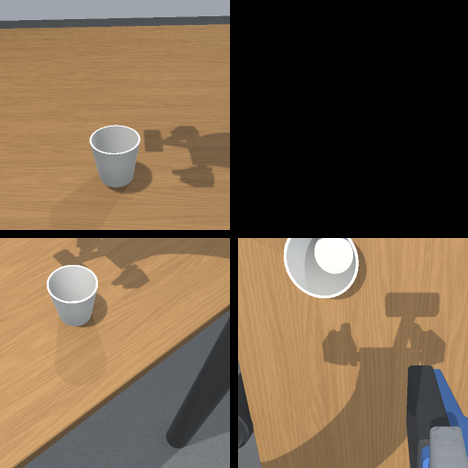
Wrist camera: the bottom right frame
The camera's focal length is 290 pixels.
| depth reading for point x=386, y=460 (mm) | 541 |
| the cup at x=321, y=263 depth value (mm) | 404 |
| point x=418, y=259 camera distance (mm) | 388 |
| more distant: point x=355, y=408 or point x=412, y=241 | point x=355, y=408 |
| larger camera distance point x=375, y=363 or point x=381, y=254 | point x=375, y=363 |
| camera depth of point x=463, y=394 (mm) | 464 |
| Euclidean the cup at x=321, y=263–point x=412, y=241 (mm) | 125 |
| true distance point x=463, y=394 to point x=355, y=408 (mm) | 182 |
